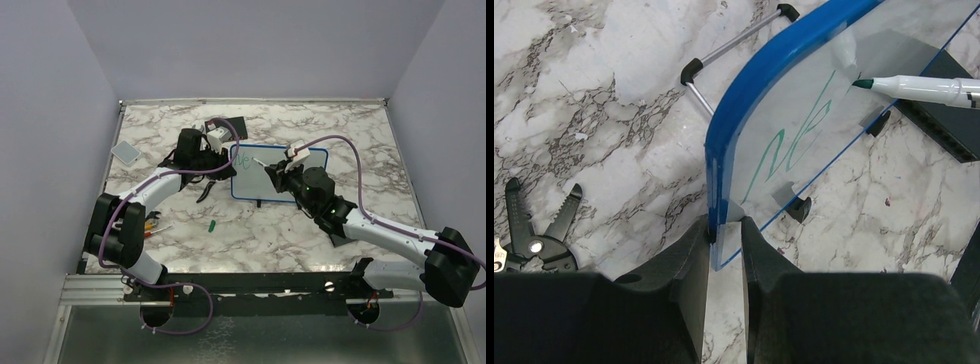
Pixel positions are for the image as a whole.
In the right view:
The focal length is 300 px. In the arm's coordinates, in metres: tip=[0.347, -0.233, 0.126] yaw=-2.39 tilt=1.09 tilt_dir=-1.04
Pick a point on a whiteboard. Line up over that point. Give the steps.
Whiteboard: pixel (797, 76)
Spot straight below the gripper: (725, 223)
Error right in the picture ≈ -0.012 m (measured parallel to the ground, though from here the point appears right of the landing spot)
Error up in the picture ≈ 0.032 m
Picture right, in the arm's axes = (cos(yaw), sin(yaw)) = (cos(-2.39), sin(-2.39)) = (-0.731, -0.683)
Picture up, in the arm's axes = (-sin(yaw), cos(yaw)) = (0.683, -0.731)
Move = error right × picture right + error up × picture up = -0.012 × (-0.731, -0.683) + 0.032 × (0.683, -0.731) = (0.031, -0.015) m
Goal = tip + move = (0.347, -0.233) + (0.031, -0.015) = (0.378, -0.248) m
Distance to move = √(0.031² + (-0.015)²) = 0.034 m
Lined up before the move (within 0.02 m)? 0.034 ≥ 0.02, so no
